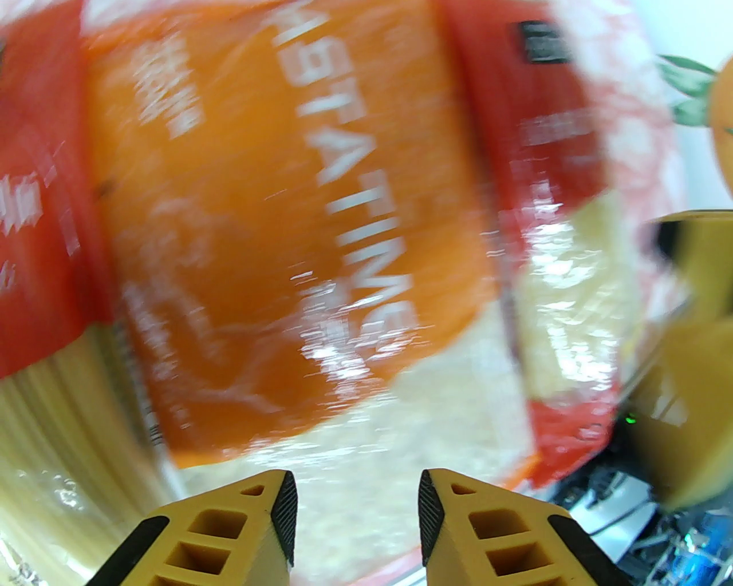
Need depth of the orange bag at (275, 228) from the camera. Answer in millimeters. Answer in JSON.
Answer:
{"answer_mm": 140}
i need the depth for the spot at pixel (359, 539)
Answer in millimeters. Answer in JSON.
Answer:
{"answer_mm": 179}
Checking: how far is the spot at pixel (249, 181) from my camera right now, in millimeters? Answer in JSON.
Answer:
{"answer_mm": 133}
